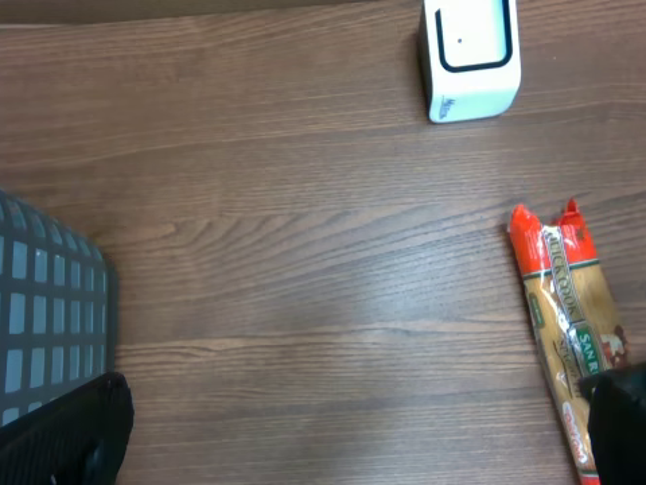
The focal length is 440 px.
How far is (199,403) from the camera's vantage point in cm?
44.2

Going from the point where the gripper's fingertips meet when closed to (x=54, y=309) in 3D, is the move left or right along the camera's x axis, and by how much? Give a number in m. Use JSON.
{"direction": "left", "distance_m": 0.209}

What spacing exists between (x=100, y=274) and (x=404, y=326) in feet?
0.980

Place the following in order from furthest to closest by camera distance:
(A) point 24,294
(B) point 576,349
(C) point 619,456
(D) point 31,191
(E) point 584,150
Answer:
1. (D) point 31,191
2. (E) point 584,150
3. (B) point 576,349
4. (A) point 24,294
5. (C) point 619,456

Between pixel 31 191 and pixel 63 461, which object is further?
pixel 31 191

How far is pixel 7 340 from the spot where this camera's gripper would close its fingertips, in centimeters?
28.4

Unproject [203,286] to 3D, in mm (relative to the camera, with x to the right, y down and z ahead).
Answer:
(-123, 46, 466)

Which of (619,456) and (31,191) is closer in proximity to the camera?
(619,456)

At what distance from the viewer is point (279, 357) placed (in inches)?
17.50

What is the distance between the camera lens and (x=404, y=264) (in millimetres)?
452

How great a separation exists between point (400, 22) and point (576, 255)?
0.331 meters

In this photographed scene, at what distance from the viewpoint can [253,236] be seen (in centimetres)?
47.2

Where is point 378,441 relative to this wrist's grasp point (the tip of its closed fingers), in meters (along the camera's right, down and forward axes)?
(0.049, 0.159, 0.325)

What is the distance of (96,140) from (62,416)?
0.502 metres

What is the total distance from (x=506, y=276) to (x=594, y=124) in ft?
0.670

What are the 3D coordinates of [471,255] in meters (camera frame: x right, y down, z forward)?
(0.157, 0.013, 0.448)

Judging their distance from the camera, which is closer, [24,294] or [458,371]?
[24,294]

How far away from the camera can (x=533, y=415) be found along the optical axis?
1.350 ft

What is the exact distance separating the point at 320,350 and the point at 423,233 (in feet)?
0.528

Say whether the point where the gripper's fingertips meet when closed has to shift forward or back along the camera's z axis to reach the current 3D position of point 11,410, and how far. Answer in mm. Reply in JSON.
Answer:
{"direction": "forward", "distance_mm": 193}

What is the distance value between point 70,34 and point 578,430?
2.115 feet

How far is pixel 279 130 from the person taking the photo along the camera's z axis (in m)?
0.495

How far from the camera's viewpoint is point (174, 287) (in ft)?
1.537

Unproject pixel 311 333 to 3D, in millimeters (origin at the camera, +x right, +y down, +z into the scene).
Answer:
(-11, 92, 446)

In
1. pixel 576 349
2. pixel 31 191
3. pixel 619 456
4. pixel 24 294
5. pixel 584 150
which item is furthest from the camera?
pixel 31 191

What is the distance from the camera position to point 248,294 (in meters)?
0.460

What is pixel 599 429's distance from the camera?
0.269 feet
